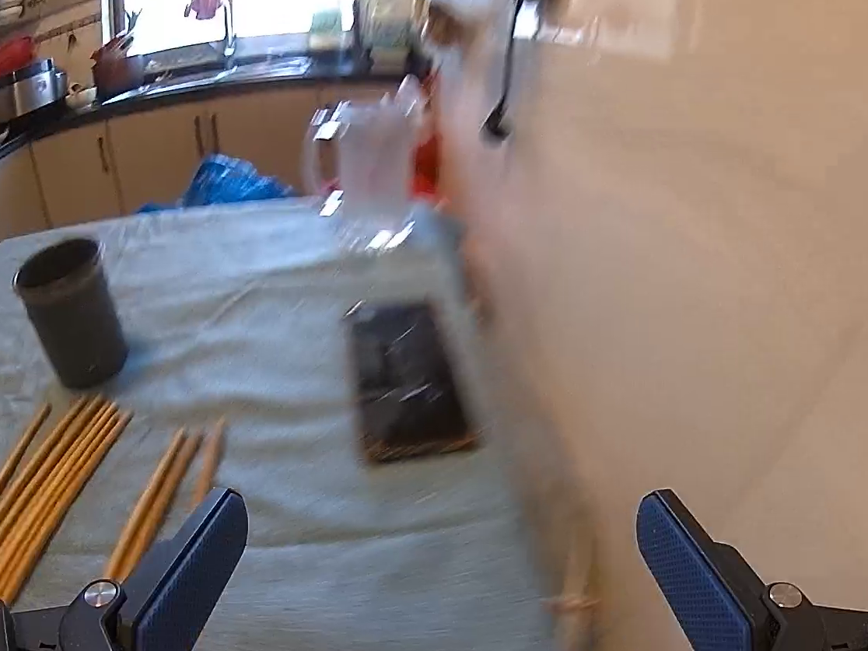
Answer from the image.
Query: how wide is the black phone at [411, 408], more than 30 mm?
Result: Yes.
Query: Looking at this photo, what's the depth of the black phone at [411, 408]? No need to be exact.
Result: 306 mm.
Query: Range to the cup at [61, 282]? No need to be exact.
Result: 248 mm.
